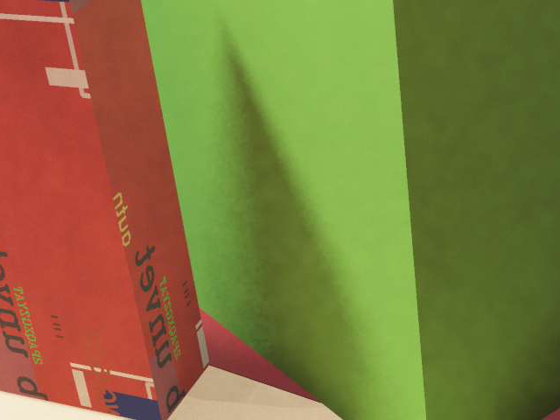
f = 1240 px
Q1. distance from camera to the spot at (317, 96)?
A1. Roughly 34.7 centimetres.

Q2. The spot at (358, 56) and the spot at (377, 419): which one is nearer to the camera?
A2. The spot at (358, 56).

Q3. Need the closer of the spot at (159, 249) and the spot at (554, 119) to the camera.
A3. The spot at (554, 119).

